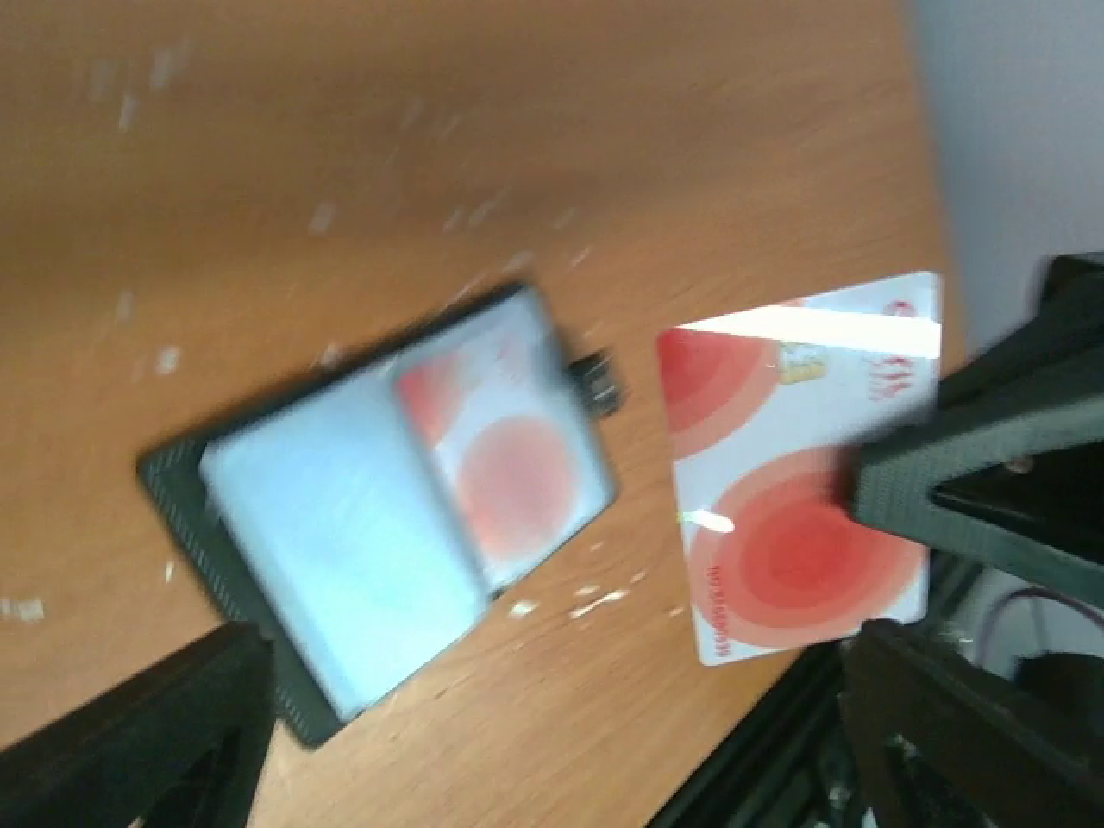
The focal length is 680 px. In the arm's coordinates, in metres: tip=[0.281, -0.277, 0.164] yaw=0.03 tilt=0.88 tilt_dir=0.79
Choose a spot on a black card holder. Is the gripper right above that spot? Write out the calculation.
Black card holder: at (169, 464)
Going straight down, the gripper lands at: (246, 579)
Error right in the picture: about -0.022 m
Error up in the picture: about 0.034 m
Picture right, in the arm's axes = (cos(yaw), sin(yaw)) = (cos(0.03), sin(0.03)) = (1.000, 0.030)
Picture up, in the arm's axes = (-sin(yaw), cos(yaw)) = (-0.030, 1.000)
Move = error right * picture right + error up * picture up = -0.022 * (1.000, 0.030) + 0.034 * (-0.030, 1.000) = (-0.023, 0.033) m
New position = tip + move = (0.281, -0.277) + (-0.023, 0.033) = (0.258, -0.244) m
Length of the move = sqrt((-0.023)^2 + 0.033^2) = 0.040 m
Lined up (within 0.02 m)? 0.040 >= 0.02, so no
